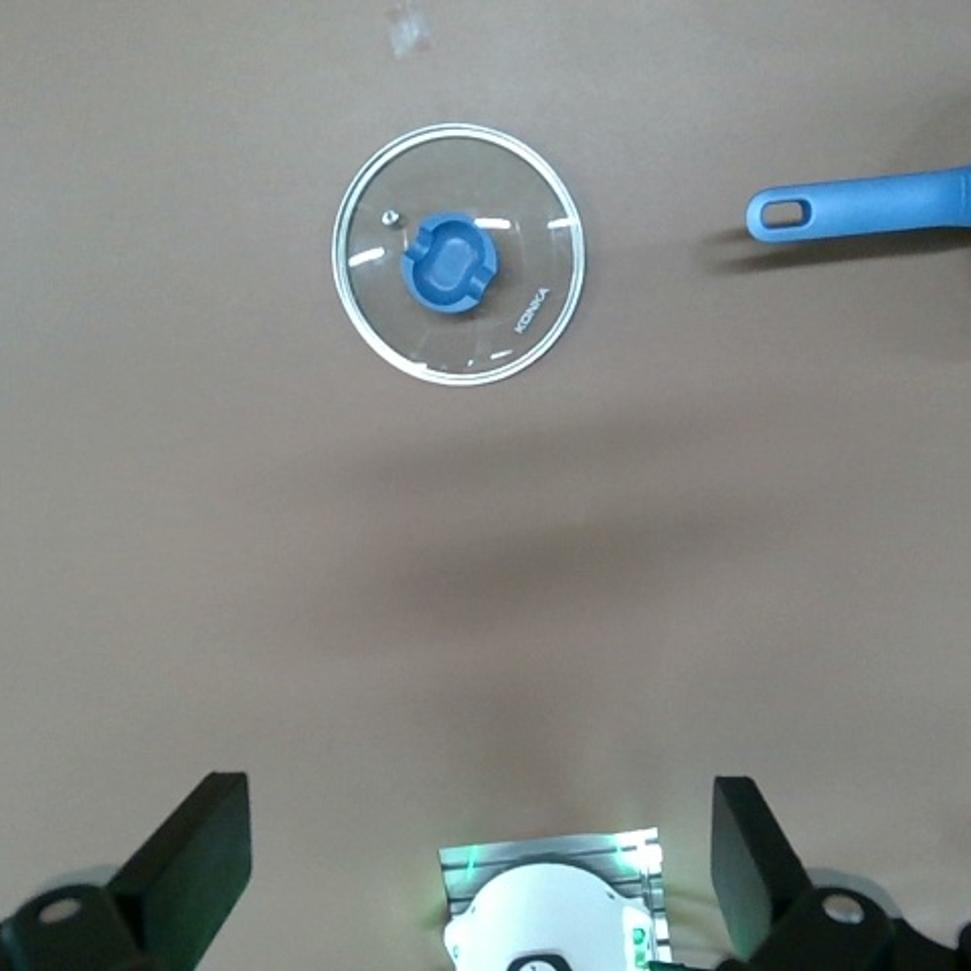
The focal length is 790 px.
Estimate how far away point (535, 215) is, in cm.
52.7
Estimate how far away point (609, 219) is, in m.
0.528
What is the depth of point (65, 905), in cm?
10.3
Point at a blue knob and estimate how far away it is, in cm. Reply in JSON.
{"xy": [450, 261], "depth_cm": 49.6}
